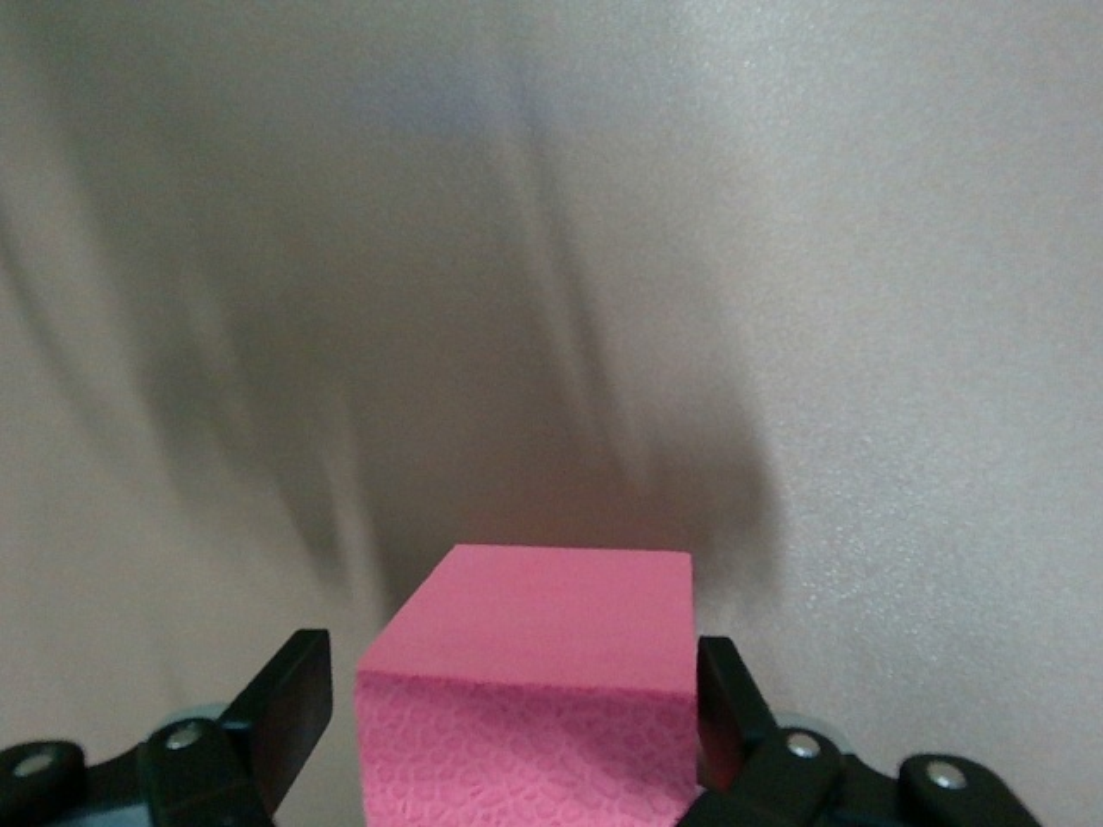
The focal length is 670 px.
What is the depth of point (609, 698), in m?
0.108
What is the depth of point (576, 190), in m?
0.153
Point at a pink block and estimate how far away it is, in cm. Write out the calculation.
Position in the image: (526, 693)
Edges: (357, 686), (693, 686)
Apparent size = 693 - 357 = 336 px
Real size ≈ 5.8 cm
Distance from the camera = focal length · real size / apparent size = 670 · 5.8 / 336 = 11.6 cm
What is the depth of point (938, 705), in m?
0.162
